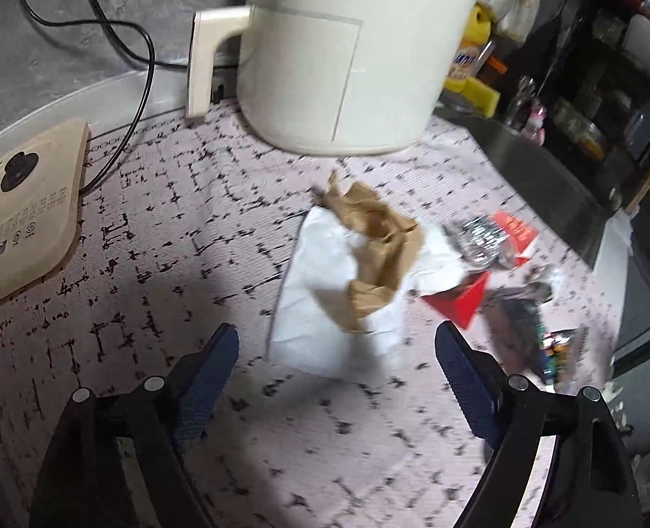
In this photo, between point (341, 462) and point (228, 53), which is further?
point (228, 53)

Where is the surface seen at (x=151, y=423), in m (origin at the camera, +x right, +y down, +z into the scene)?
(-0.044, 0.041, 0.055)

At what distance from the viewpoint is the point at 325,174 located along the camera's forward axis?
0.810ft

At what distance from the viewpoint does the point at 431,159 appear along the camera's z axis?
0.293 meters

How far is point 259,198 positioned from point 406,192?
0.443 feet

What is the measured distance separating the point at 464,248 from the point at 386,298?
0.102 metres

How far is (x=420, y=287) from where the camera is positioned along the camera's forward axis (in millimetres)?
177

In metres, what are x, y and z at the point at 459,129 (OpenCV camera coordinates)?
(0.180, -0.180, 0.325)

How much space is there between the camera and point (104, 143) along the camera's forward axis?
229 millimetres

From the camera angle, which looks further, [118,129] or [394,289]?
[118,129]

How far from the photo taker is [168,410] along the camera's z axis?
64 millimetres

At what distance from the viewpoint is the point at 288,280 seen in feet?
0.594

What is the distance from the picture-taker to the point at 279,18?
15.3cm

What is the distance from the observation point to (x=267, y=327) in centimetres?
16.1

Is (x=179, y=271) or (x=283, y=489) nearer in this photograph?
(x=283, y=489)

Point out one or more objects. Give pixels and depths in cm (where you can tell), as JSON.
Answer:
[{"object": "white paper sheet", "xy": [321, 286], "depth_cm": 18.3}, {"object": "patterned counter mat", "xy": [158, 240], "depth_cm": 17.8}, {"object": "colourful packet", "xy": [550, 347]}, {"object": "beige board", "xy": [23, 216]}, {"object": "red wrapper", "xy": [462, 300], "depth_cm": 16.6}, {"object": "cream air fryer", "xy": [335, 53], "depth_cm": 16.7}]

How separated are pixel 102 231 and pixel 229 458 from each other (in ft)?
0.598

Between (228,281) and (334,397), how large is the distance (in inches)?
3.68
